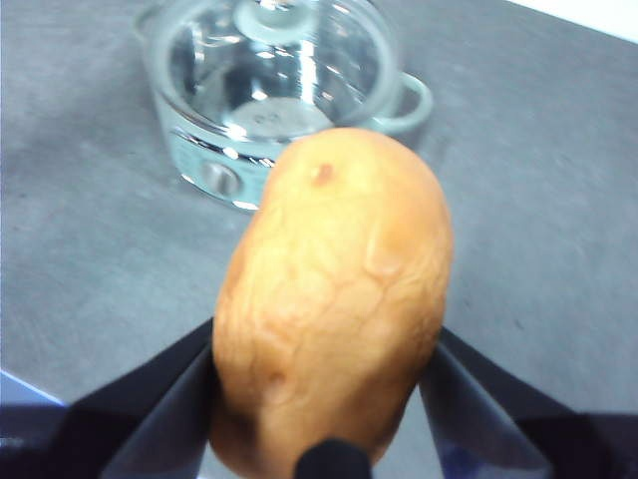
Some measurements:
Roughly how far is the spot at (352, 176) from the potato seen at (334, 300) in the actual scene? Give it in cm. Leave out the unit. 2.6
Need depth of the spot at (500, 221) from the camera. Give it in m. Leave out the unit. 0.515
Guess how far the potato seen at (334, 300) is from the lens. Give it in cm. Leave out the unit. 8.3
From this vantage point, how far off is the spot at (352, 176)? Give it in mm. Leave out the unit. 92
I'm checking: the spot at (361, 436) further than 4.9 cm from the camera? yep
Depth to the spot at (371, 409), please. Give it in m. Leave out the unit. 0.089
